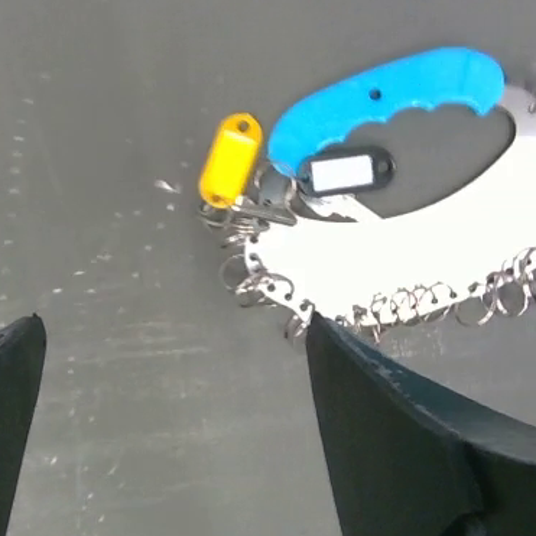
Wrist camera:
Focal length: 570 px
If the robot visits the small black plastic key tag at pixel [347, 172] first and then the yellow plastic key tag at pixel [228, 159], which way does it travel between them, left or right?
Left.

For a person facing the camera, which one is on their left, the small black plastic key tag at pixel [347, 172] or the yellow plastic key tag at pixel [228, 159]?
The small black plastic key tag.

